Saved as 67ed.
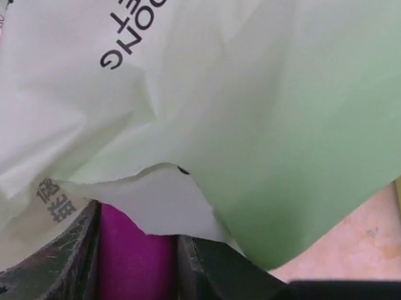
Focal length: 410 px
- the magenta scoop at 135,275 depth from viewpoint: 108 millimetres
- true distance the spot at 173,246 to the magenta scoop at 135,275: 13 millimetres
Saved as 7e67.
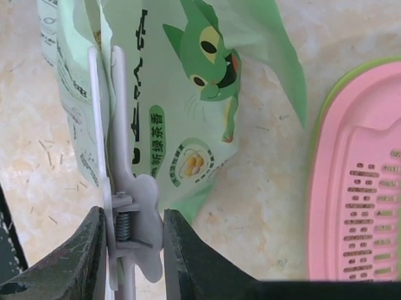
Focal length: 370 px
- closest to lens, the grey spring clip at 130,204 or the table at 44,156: The grey spring clip
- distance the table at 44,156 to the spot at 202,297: 364 millimetres
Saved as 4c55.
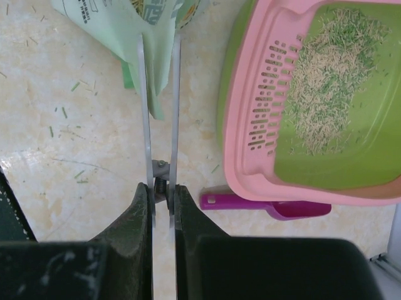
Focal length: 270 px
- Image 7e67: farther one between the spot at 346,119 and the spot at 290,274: The spot at 290,274
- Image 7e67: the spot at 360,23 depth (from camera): 408 millimetres
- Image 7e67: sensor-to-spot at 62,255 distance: 90 millimetres
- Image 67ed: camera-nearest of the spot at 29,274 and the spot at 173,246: The spot at 29,274
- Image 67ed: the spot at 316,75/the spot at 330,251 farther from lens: The spot at 330,251
